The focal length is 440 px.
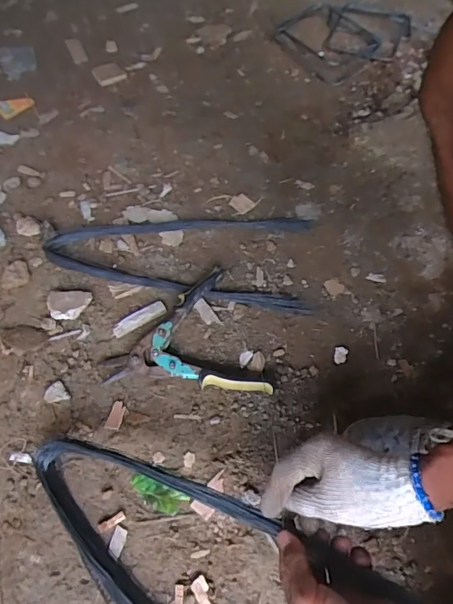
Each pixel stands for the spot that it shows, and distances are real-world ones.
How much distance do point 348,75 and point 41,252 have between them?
0.863 metres

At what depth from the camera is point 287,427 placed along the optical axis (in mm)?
588

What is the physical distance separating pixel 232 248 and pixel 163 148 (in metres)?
0.309

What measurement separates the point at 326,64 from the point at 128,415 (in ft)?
3.383

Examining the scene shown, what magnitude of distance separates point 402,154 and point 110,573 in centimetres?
80.1

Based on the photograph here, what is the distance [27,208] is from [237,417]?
56.9cm

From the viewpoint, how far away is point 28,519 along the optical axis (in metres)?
0.521

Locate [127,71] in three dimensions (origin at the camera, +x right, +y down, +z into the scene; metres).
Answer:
(-0.257, -0.597, 1.149)

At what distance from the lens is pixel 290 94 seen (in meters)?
1.086

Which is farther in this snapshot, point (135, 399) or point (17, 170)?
point (17, 170)

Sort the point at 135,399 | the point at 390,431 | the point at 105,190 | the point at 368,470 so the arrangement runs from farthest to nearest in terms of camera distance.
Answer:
the point at 105,190
the point at 135,399
the point at 390,431
the point at 368,470

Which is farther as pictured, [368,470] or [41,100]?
[41,100]

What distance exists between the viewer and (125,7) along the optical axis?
147.7cm

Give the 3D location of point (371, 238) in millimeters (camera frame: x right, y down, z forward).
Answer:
(244, -107, 749)

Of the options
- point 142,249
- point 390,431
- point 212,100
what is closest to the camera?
point 390,431

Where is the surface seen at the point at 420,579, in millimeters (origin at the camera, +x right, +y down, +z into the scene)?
(212, 303, 484)

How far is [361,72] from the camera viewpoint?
110.9 centimetres

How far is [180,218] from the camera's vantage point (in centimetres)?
81.9

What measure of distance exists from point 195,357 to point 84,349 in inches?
6.54

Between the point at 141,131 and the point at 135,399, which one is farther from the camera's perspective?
the point at 141,131

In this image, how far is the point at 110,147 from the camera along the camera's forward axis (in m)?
0.931

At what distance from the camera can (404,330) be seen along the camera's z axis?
2.151ft

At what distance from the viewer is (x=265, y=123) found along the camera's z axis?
0.998 m
